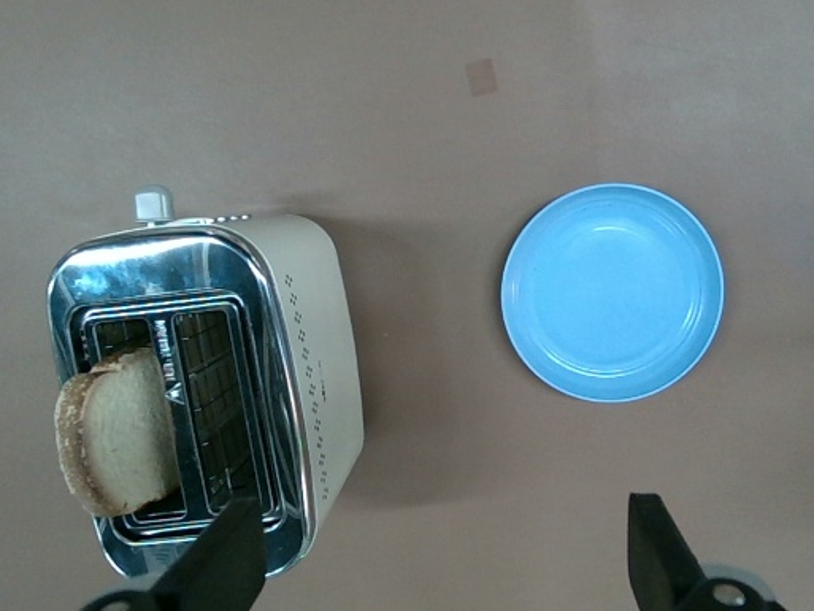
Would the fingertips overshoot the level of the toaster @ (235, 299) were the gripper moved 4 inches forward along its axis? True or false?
false
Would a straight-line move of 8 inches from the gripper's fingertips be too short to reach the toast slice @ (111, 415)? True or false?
true
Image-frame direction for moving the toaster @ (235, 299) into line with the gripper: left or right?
right
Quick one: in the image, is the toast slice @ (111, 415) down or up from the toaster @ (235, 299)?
down
